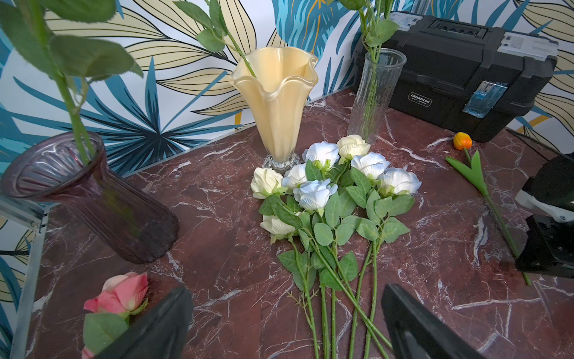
If someone viewed this photo upside down, would the purple vase look higher than the pink flower at (120, 298) to them?
no
Sorting the pink flower at (120, 298) and the purple vase by pixel row counted from the top, largest first, which ends up first in the list: the purple vase or the pink flower at (120, 298)?
the pink flower
